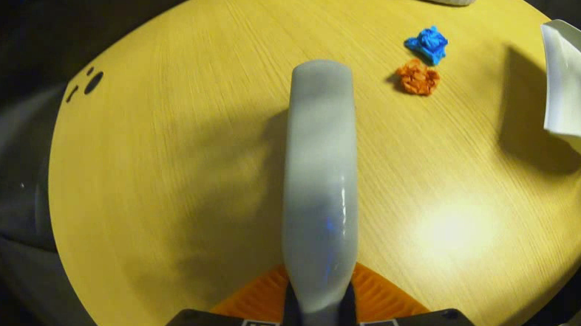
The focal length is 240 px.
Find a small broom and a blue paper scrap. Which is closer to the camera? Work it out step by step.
Small broom: at (319, 167), depth ≈ 10.7 cm
Blue paper scrap: at (426, 45), depth ≈ 18.9 cm
Depths: 10.7 < 18.9
Closer to the camera: small broom
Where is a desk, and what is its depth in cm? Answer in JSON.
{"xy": [176, 145], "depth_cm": 19.0}
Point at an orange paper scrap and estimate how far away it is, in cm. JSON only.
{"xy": [418, 77], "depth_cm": 17.1}
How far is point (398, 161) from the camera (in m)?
0.167
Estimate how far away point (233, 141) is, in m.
0.185
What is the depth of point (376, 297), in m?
0.089
